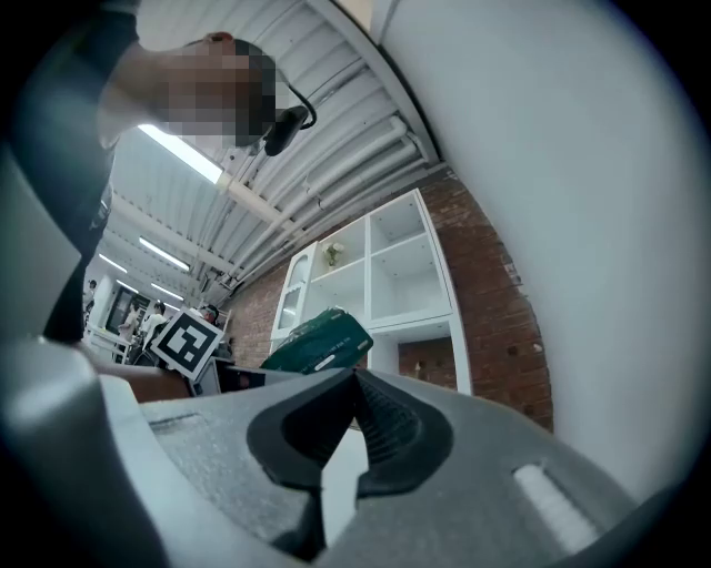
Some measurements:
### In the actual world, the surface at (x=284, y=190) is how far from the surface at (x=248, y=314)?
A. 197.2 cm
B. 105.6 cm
A

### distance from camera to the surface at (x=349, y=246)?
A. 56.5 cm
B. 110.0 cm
B

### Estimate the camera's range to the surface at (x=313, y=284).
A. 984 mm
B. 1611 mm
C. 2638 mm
A

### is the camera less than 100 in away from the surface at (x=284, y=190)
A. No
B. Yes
B

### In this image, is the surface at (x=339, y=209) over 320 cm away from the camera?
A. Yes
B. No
B

